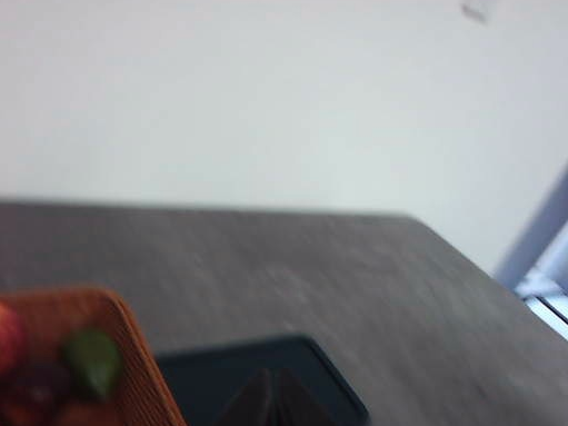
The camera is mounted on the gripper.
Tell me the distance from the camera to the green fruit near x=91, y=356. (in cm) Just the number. 48.8
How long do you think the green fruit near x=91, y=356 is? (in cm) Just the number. 7.0
